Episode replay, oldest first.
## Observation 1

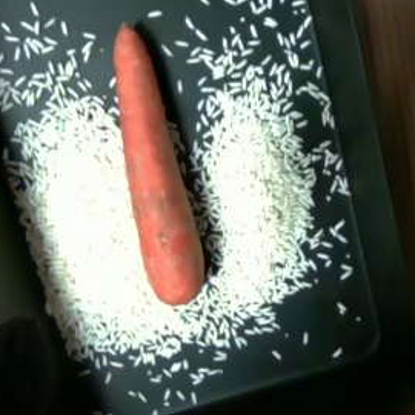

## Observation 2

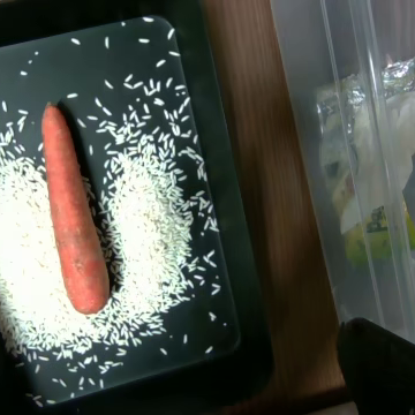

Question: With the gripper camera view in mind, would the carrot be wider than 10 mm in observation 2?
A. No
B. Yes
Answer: B.

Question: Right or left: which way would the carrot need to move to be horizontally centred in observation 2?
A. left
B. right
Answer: B.

